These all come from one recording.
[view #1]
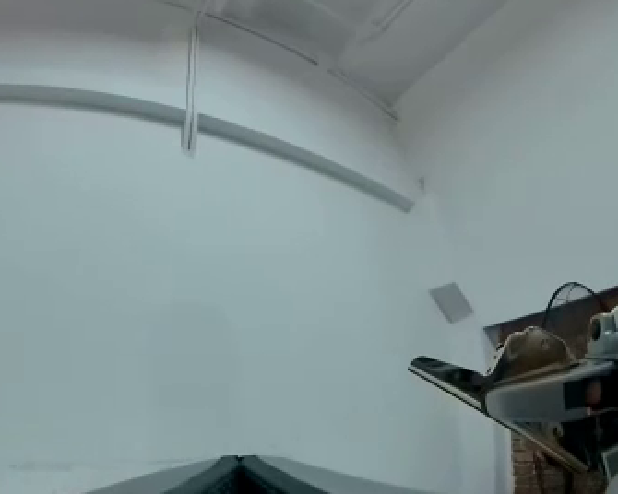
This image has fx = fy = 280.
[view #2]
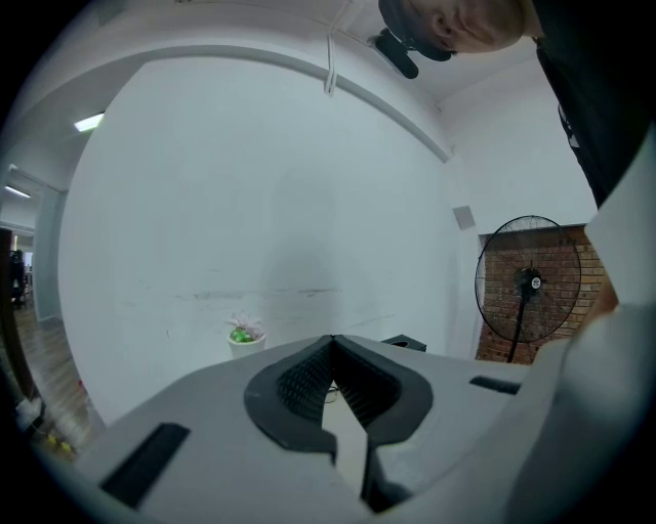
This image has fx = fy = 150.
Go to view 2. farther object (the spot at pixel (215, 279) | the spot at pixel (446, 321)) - the spot at pixel (446, 321)
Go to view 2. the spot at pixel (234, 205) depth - 40.6 cm
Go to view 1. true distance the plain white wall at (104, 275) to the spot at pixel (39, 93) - 75.1 cm
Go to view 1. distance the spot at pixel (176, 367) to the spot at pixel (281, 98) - 129.3 cm
